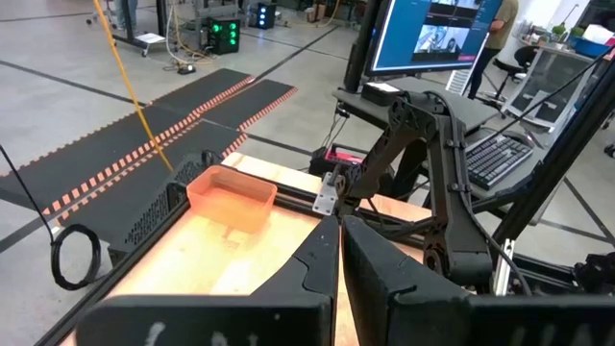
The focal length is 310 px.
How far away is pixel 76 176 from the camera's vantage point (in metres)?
1.947

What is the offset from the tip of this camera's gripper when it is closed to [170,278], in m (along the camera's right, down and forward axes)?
(-0.275, 0.175, 0.477)

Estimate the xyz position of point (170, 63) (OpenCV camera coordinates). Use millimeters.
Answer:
(-1717, -1379, 3806)

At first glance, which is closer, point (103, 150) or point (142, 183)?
point (142, 183)

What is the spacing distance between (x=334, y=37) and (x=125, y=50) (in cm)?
388.2

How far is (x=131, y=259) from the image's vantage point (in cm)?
58.7

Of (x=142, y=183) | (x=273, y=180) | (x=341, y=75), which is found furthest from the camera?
(x=341, y=75)

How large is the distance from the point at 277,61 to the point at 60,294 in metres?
4.085

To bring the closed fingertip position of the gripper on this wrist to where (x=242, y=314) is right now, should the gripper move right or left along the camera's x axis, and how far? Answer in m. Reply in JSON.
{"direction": "left", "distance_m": 0.018}

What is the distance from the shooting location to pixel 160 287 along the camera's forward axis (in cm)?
56.7

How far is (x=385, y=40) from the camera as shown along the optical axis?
986mm

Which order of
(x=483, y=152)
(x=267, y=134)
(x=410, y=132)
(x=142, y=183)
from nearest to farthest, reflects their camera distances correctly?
(x=410, y=132)
(x=483, y=152)
(x=142, y=183)
(x=267, y=134)

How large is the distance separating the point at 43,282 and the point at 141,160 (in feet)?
3.322

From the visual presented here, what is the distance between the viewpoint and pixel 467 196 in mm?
412

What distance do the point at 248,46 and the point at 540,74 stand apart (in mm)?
4019

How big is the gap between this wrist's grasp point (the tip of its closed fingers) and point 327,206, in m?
0.705

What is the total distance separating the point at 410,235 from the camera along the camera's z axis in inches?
30.45

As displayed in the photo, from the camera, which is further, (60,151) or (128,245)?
(60,151)

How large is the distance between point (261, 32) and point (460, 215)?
6.310 m

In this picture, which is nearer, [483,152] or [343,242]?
[343,242]

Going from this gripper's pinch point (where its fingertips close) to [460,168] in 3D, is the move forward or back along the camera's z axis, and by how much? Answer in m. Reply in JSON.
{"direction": "forward", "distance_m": 0.310}

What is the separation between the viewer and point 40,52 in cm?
339.0

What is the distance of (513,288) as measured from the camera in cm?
75.1

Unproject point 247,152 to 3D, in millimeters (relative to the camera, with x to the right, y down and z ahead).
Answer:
(-511, -192, 2542)

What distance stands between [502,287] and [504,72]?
16.356ft

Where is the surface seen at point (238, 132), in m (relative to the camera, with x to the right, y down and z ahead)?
(-0.638, -0.392, 2.787)

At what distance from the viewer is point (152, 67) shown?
361.6 centimetres
